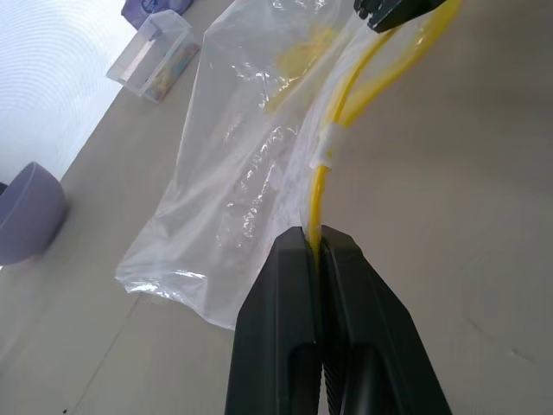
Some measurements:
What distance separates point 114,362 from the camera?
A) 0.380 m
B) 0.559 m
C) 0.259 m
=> C)
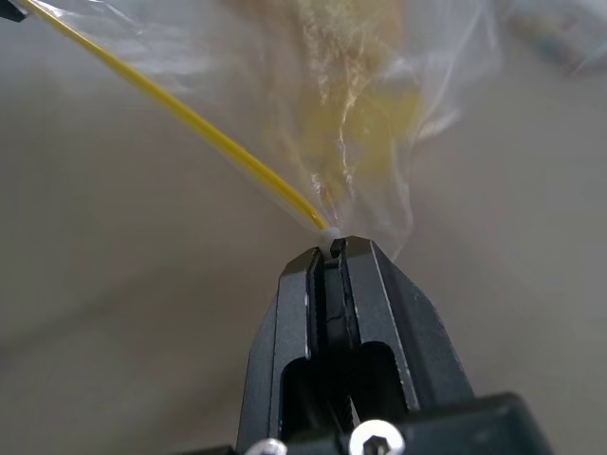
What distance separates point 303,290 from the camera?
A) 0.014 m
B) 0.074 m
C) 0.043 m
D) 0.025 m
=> B)
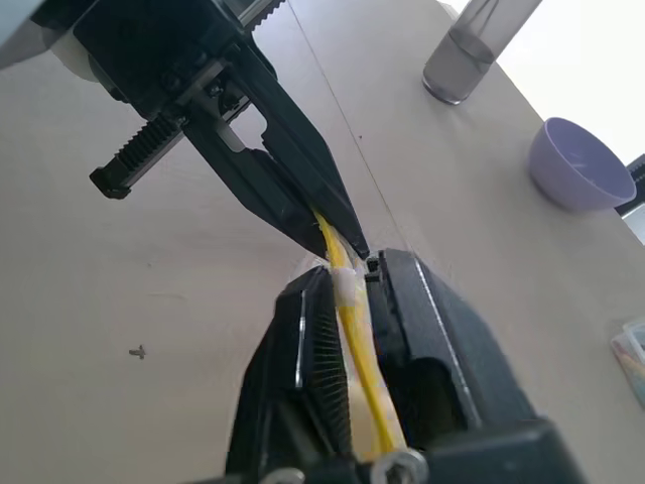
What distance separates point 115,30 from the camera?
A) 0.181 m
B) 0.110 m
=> B)
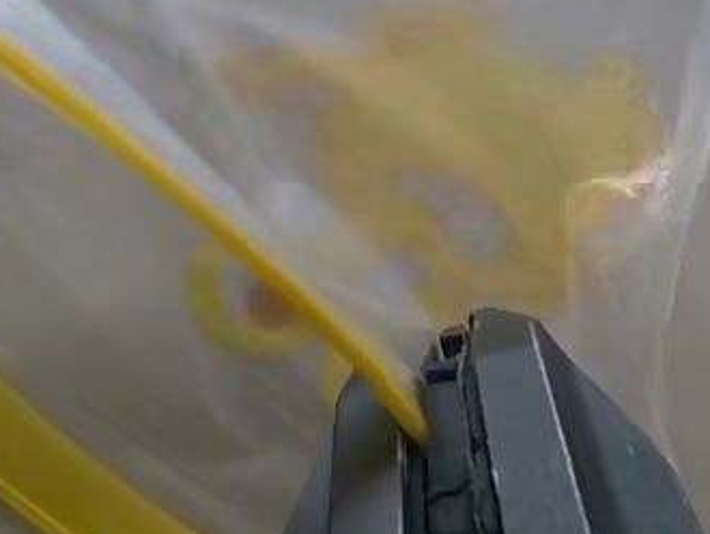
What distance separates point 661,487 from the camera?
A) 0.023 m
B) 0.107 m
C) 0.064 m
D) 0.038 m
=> C)
